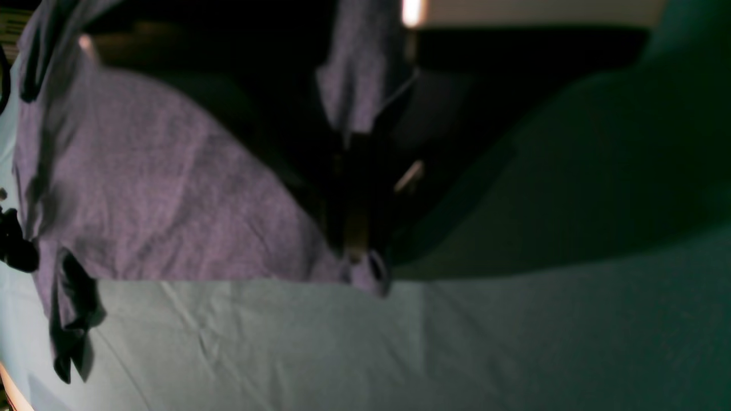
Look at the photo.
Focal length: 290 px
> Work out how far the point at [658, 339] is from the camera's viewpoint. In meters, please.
0.102 m
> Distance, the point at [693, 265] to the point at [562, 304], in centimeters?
4.1 cm
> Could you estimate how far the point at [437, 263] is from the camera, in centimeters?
13.9 cm
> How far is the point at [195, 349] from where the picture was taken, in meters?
0.225 m
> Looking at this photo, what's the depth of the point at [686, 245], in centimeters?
9.6 cm
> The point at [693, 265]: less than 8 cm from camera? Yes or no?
No
